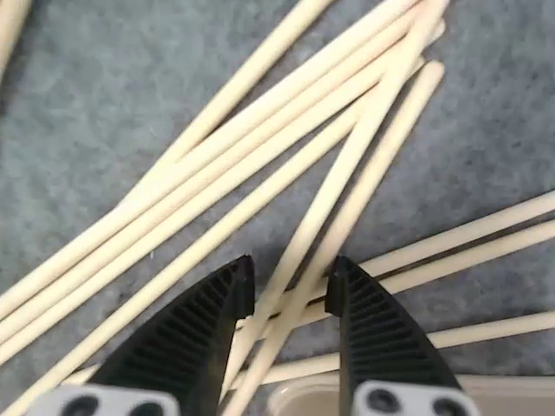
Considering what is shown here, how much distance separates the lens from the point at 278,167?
5.00 inches

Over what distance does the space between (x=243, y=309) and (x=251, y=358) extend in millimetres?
40

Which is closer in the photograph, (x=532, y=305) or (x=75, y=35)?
(x=75, y=35)

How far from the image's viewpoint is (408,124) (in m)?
0.126

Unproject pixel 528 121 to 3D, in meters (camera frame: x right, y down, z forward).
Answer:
(0.082, -0.029, 0.132)

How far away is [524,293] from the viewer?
14.9 centimetres

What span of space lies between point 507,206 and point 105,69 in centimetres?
13.9

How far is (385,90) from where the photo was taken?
0.121 meters

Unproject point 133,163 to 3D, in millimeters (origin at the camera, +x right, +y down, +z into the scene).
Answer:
(-47, -14, 121)

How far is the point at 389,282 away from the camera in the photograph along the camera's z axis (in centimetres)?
14.1

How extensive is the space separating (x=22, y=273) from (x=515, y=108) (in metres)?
0.170

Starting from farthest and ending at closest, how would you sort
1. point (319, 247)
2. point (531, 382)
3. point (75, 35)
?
1. point (531, 382)
2. point (319, 247)
3. point (75, 35)

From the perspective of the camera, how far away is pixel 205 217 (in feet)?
0.421

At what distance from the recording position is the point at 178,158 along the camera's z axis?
0.400 feet

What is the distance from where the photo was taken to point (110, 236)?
12.6cm

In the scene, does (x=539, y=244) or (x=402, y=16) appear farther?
(x=539, y=244)

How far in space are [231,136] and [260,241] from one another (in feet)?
0.119

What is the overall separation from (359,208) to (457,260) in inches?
1.68

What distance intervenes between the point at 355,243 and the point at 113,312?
0.087 m

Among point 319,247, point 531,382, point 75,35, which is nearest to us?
point 75,35

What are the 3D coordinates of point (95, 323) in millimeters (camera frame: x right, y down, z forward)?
(-65, 39, 134)

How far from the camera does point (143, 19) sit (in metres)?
0.111
